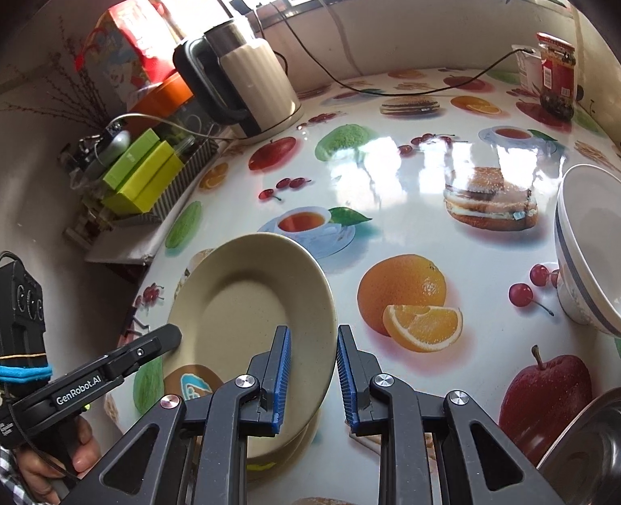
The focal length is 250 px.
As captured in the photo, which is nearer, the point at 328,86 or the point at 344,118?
the point at 344,118

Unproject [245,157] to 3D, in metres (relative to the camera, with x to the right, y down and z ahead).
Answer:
(-0.113, -0.166, 0.399)

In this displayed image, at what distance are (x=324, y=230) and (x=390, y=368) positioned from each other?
13.4cm

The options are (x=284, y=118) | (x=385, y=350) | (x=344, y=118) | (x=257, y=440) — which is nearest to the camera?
(x=257, y=440)

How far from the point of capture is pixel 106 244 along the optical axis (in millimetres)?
583

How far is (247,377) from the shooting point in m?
0.078

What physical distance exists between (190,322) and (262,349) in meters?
0.074

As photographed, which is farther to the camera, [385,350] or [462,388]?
[385,350]

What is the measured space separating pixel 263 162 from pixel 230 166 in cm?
8.3

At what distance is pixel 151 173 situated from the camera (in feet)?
1.351

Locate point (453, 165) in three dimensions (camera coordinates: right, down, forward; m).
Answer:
(0.146, -0.091, 0.212)

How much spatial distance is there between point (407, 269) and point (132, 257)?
0.482m

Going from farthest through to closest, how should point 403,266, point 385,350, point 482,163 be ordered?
1. point 482,163
2. point 403,266
3. point 385,350

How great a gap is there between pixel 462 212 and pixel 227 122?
1.137ft

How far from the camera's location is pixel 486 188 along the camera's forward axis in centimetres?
18.2

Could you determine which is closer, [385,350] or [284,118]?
[385,350]

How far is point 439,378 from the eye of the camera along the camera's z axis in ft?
0.406

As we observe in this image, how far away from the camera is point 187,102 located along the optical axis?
1.497 feet

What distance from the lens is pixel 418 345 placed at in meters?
0.141

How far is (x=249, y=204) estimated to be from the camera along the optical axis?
1.005ft

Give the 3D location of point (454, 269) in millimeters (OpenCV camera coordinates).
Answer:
(104, 11, 159)

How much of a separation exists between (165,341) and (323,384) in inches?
4.77

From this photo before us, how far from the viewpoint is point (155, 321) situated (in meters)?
0.264
